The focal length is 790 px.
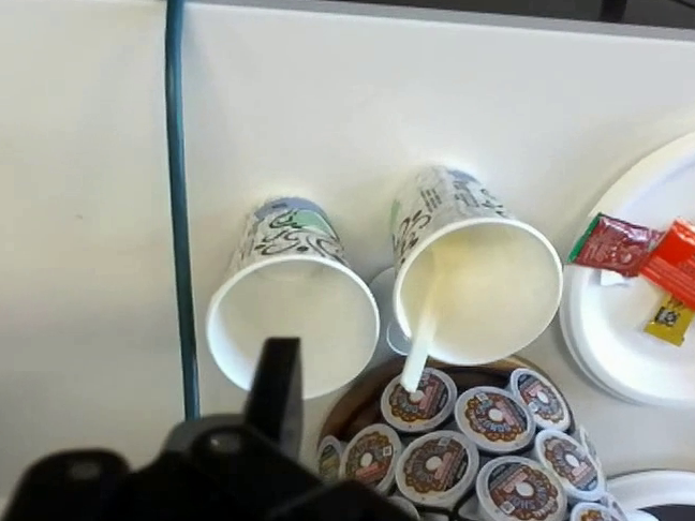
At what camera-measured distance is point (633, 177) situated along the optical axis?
1.594ft

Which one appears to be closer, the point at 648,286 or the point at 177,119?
the point at 177,119

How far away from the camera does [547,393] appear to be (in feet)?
1.721

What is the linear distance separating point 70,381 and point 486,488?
28.8cm

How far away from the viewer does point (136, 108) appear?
1.480 feet

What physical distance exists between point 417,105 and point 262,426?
365 millimetres

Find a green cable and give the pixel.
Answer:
[176,160]

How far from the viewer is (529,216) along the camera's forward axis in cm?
50.8

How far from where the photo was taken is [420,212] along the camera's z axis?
1.413 ft

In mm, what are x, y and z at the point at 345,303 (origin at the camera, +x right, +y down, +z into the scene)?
(-1, 23, 414)

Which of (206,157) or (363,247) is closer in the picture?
(206,157)

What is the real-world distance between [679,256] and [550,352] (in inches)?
4.30

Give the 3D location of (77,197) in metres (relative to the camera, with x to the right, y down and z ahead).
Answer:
(-0.160, -0.037, 0.473)

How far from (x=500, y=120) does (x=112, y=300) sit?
0.883ft

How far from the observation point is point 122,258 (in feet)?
1.623

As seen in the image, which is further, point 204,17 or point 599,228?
point 599,228

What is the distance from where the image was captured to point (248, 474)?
0.354 feet

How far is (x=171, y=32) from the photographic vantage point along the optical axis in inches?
16.53
